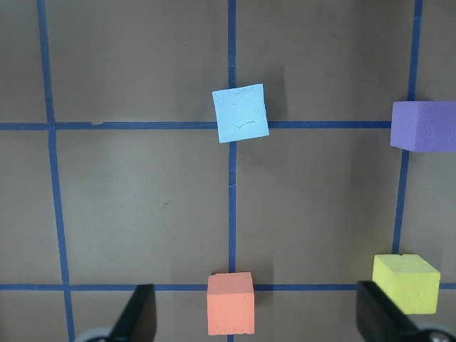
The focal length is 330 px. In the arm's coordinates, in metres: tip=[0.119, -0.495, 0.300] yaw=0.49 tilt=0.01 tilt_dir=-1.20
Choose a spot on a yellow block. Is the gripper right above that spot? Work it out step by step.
Yellow block: pixel (405, 283)
Spot straight below the gripper: (238, 186)
Error right in the image ≈ 0.208 m
Error up in the image ≈ -0.121 m
Image right, in the arm's axes = (cos(yaw), sin(yaw)) = (cos(0.49), sin(0.49)) = (0.882, 0.471)
Image up, in the arm's axes = (-sin(yaw), cos(yaw)) = (-0.471, 0.882)
Move = error right · image right + error up · image up = 0.208 · (0.882, 0.471) + (-0.121) · (-0.471, 0.882) = (0.240, -0.009) m
New position = tip + move = (0.119, -0.495) + (0.240, -0.009) = (0.359, -0.504) m
Length of the move = √(0.240² + (-0.009)²) = 0.240 m
Lined up (within 0.02 m)? 0.240 ≥ 0.02, so no
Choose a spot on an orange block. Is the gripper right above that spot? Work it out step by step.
Orange block: pixel (231, 303)
Spot straight below the gripper: (238, 186)
Error right in the image ≈ -0.014 m
Error up in the image ≈ -0.142 m
Image right, in the arm's axes = (cos(yaw), sin(yaw)) = (cos(0.49), sin(0.49)) = (0.882, 0.471)
Image up, in the arm's axes = (-sin(yaw), cos(yaw)) = (-0.471, 0.882)
Move = error right · image right + error up · image up = -0.014 · (0.882, 0.471) + (-0.142) · (-0.471, 0.882) = (0.055, -0.132) m
New position = tip + move = (0.119, -0.495) + (0.055, -0.132) = (0.174, -0.627) m
Length of the move = √(0.055² + (-0.132)²) = 0.143 m
Lined up (within 0.02 m)? 0.143 ≥ 0.02, so no
